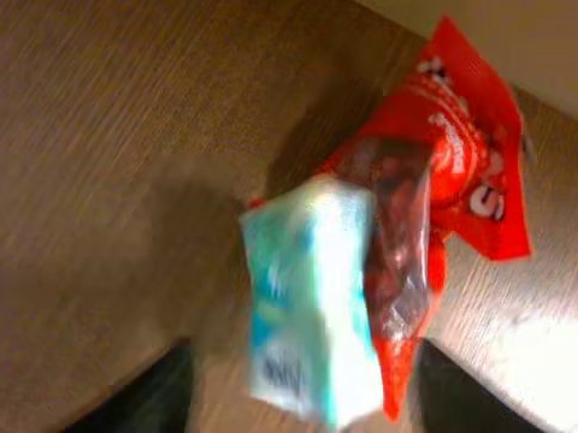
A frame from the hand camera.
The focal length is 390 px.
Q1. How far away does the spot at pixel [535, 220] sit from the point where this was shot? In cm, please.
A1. 21.5 centimetres.

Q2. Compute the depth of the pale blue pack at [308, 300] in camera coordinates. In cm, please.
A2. 13.6 centimetres.

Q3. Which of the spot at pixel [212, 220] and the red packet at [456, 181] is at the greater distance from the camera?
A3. The spot at pixel [212, 220].

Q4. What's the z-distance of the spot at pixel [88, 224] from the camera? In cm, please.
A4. 20.2 centimetres.

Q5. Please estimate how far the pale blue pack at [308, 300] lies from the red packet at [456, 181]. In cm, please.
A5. 8.3 centimetres.

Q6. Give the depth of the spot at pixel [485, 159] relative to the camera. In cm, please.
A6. 16.3 centimetres.

